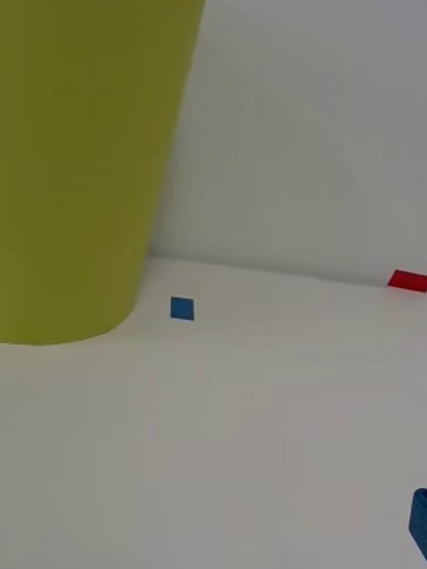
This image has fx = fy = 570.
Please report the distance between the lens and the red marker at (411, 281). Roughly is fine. 60 cm
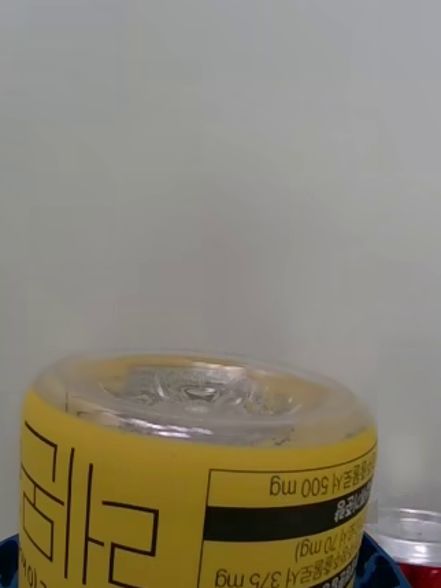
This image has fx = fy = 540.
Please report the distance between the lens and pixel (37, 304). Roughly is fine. 17 cm
